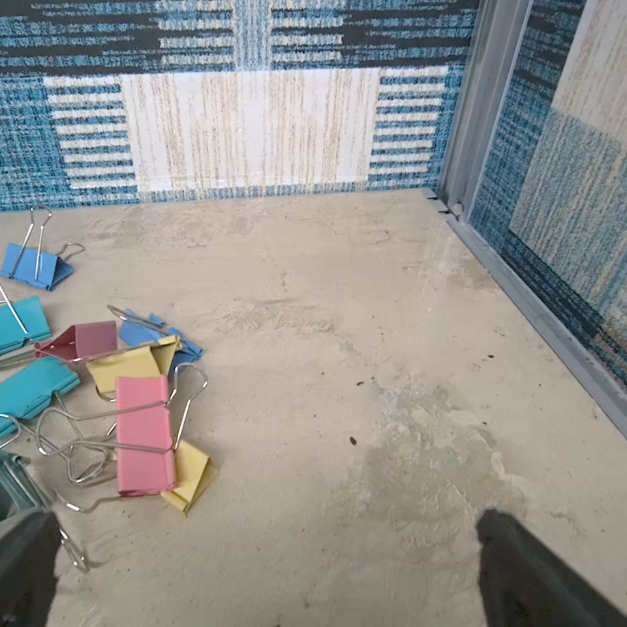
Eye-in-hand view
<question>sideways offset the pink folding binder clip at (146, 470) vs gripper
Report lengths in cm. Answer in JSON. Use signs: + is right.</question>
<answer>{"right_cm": -5.6}</answer>
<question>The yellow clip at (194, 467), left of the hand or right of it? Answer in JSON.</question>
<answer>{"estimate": "left"}</answer>
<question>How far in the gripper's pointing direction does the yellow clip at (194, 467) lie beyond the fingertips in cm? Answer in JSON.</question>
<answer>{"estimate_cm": 9.1}</answer>
